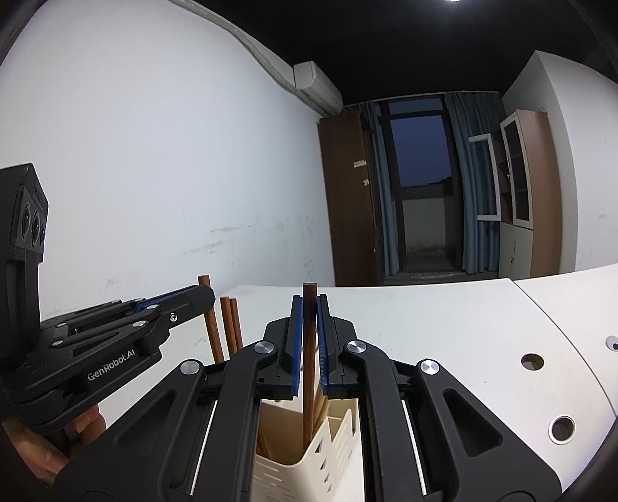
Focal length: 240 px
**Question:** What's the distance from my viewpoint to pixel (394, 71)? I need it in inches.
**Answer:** 85.5 inches.

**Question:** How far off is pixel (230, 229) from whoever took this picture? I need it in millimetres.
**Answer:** 1165 millimetres.

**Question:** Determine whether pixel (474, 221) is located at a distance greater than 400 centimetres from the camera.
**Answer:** No.

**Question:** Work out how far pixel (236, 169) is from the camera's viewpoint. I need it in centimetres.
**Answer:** 121.0 centimetres.

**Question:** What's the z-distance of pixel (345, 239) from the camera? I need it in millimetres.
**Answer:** 2393 millimetres.

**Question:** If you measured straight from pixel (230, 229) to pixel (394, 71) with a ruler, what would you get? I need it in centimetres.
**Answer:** 267.9 centimetres.

